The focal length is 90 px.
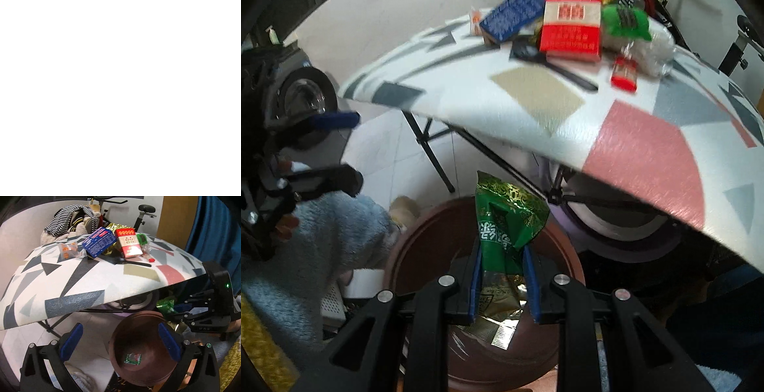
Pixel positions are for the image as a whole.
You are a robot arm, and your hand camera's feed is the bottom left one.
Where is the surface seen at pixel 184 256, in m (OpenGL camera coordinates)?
(0.346, 0.213, -0.368)

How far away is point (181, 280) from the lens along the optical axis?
0.732 feet

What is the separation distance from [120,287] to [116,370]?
211 millimetres

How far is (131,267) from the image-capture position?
21.5 centimetres

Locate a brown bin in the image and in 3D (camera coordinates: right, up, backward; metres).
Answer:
(144,348), at (0.137, -0.289, -0.445)

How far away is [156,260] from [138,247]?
3.03 inches

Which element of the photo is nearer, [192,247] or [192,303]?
[192,303]

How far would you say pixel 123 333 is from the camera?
1.166ft

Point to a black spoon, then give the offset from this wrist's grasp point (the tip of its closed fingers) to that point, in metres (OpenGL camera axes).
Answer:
(132, 262), offset (0.034, 0.124, -0.100)

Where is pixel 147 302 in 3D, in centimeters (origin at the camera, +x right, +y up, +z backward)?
(16.2, -3.5, -52.3)

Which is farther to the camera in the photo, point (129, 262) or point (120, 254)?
point (120, 254)

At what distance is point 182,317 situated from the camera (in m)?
0.151

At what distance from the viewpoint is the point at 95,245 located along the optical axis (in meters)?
0.202

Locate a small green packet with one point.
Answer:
(132,358)

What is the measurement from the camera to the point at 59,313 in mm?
130

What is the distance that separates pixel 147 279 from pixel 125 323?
171 mm

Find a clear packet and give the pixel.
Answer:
(67,248)

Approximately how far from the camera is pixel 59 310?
0.132 meters

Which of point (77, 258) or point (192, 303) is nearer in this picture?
point (192, 303)

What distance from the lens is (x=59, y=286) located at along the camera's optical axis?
6.32 inches

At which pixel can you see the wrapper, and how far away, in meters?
(165, 306), 0.180 meters

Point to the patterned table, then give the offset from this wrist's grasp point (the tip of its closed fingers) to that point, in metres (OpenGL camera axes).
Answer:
(90, 274), offset (-0.063, 0.081, -0.059)

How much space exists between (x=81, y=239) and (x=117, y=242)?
0.300 m
